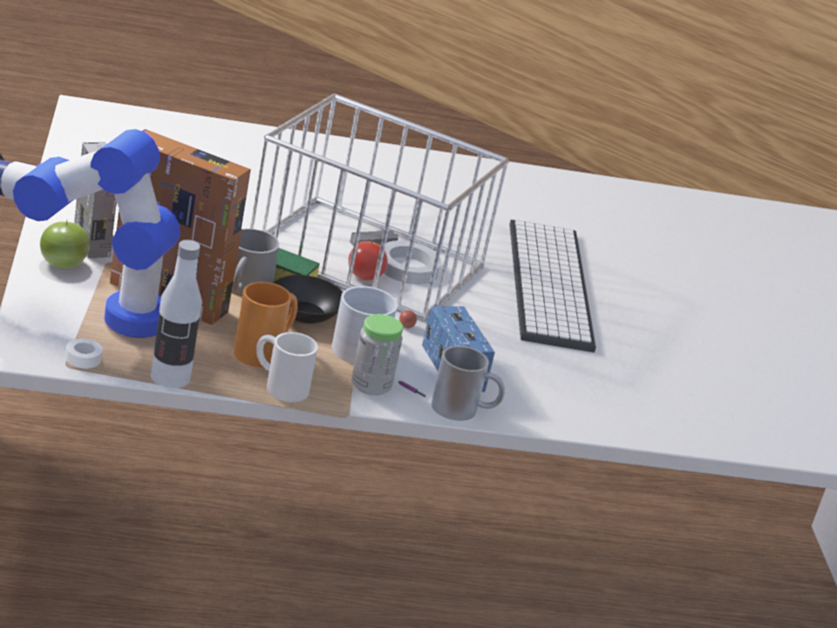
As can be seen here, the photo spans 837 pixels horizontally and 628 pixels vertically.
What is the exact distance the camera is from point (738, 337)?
311.5 centimetres

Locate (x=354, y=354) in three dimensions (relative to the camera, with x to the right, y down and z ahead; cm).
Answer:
(-10.2, 6.5, 277.7)

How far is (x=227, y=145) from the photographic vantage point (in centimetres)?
339.5

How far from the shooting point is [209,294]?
2.78 m

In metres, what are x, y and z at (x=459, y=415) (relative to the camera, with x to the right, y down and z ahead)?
(0.064, 0.157, 2.699)

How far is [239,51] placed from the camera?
235.35 inches

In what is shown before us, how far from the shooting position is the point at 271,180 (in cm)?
302.8

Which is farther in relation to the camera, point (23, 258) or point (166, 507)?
point (166, 507)

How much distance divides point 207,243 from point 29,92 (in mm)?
2834

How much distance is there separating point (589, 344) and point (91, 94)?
9.542ft

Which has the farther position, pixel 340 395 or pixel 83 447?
pixel 83 447

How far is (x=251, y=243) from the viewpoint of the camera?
2941 millimetres

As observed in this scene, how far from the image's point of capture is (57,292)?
2803mm

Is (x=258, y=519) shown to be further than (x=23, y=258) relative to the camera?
Yes

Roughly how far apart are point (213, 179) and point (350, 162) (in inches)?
30.36

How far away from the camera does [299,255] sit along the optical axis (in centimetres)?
300.2

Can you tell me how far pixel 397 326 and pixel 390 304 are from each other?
12.8 centimetres
